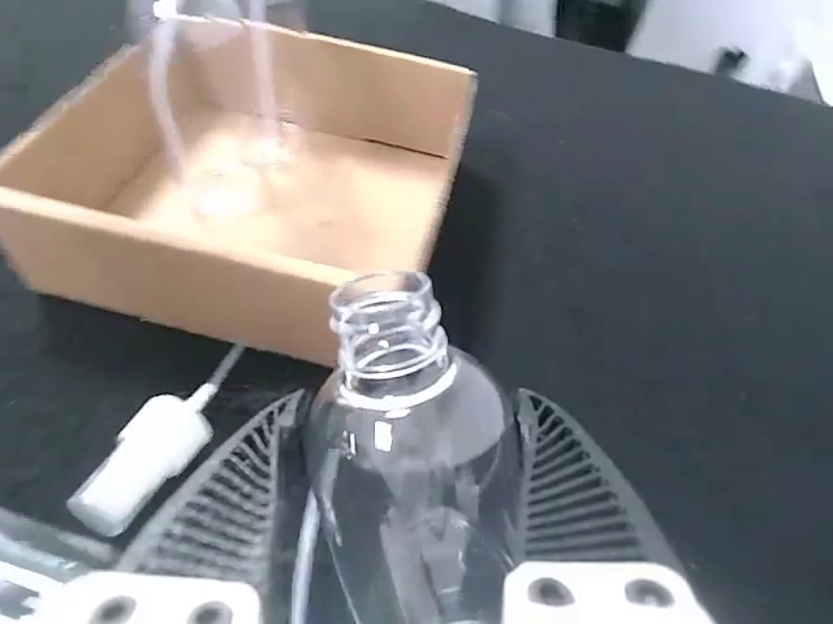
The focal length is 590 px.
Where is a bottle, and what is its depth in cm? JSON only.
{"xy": [411, 436], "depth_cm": 10.2}
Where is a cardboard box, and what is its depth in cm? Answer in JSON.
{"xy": [102, 228], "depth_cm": 19.8}
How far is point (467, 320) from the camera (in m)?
0.249
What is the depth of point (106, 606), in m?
0.075
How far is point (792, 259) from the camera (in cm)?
28.6
